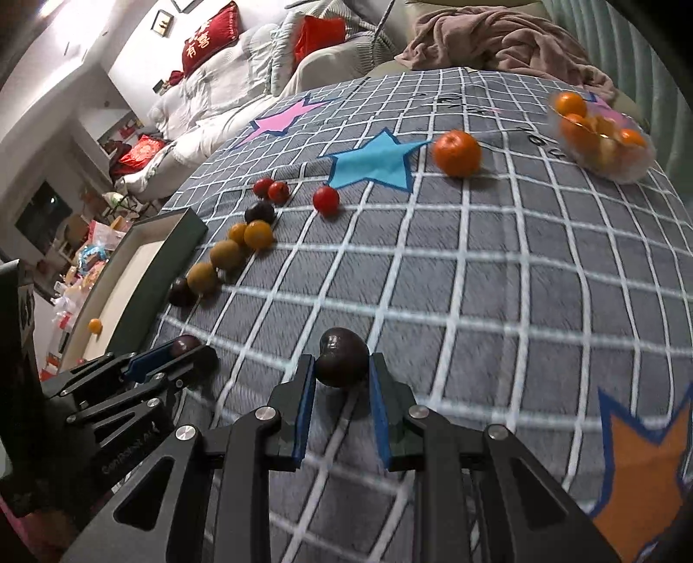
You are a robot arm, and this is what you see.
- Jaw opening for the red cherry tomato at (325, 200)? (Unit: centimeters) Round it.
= 2
